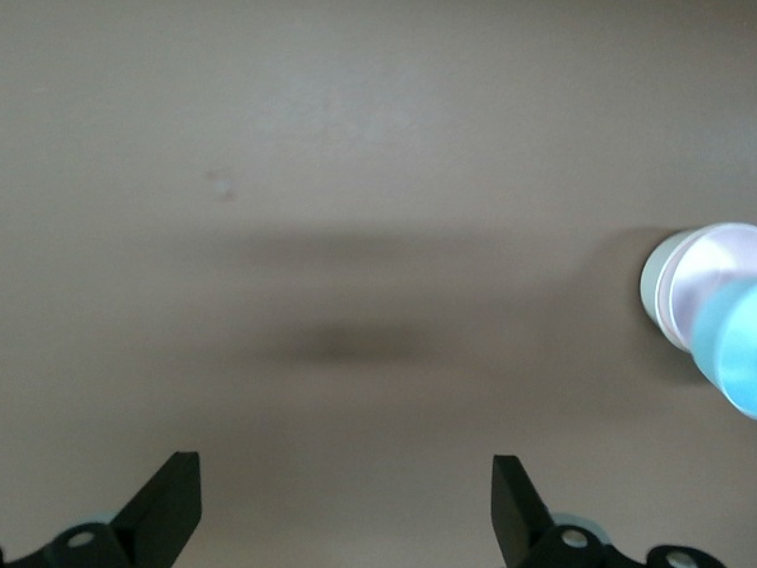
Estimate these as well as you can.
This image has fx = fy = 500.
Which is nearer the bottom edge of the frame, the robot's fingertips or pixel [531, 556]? pixel [531, 556]
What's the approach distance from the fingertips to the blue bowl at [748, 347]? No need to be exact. 20 cm
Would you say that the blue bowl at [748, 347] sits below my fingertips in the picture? no
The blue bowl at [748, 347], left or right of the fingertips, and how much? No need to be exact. 29 cm to the right
